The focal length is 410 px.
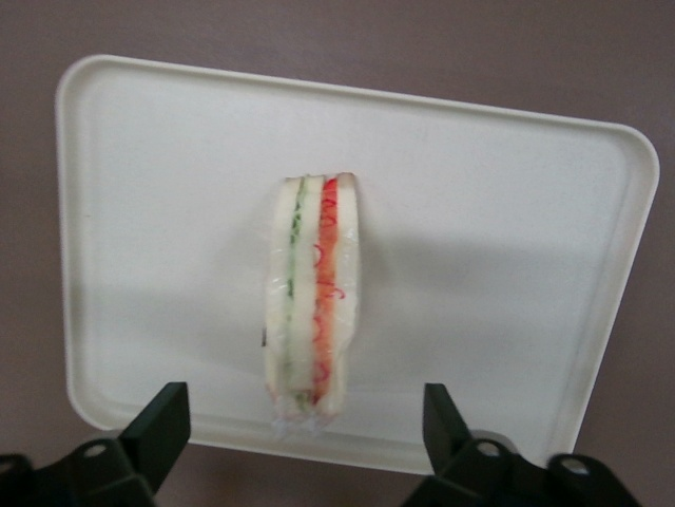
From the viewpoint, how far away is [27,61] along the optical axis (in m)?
0.261

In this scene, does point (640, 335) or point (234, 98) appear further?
point (640, 335)

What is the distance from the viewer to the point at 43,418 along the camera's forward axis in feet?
1.067

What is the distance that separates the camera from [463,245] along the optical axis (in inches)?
10.85

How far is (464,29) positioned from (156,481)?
27.2 centimetres

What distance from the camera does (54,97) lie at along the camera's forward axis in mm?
266

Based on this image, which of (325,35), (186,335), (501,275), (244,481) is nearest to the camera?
(325,35)

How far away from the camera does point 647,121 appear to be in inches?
9.94

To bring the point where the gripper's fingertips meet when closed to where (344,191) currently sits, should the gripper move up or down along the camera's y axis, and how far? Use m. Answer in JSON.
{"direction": "up", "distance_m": 0.091}

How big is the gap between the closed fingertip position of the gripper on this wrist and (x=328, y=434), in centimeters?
17.4

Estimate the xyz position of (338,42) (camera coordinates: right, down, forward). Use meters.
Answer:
(-0.001, -0.132, 0.250)

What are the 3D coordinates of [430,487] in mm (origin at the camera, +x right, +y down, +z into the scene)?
(19, 47, 85)

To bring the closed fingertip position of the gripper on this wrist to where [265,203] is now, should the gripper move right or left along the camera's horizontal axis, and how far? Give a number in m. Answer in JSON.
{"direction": "left", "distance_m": 0.038}

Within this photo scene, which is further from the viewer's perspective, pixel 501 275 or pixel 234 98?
pixel 501 275

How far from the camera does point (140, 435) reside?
114 millimetres

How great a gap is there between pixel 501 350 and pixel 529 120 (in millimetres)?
156

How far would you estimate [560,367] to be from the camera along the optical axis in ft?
0.964

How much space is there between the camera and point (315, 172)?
0.878ft

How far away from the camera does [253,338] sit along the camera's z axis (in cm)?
29.9

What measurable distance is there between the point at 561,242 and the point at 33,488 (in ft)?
0.951

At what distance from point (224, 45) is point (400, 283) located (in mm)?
190

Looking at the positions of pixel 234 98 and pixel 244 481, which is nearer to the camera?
pixel 234 98

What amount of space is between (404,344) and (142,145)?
225 mm

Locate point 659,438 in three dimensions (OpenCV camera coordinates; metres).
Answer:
(0.239, 0.134, 0.305)

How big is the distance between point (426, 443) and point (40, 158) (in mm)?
299

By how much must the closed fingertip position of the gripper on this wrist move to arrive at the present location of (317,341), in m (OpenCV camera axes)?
(0.001, -0.010, 0.047)

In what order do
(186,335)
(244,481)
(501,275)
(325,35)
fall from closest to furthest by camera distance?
(325,35), (501,275), (186,335), (244,481)
